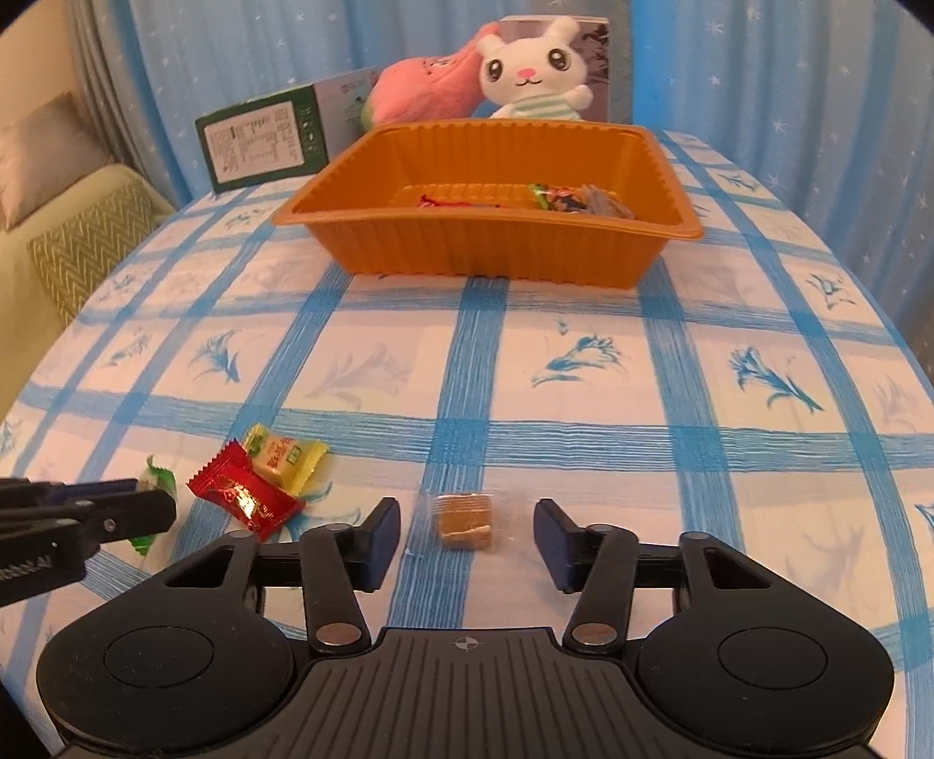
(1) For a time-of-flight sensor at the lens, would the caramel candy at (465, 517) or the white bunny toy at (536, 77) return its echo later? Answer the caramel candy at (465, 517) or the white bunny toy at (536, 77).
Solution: the white bunny toy
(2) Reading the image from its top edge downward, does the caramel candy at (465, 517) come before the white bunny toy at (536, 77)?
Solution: no
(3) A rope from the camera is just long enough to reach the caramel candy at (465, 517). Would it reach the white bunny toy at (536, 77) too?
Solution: no
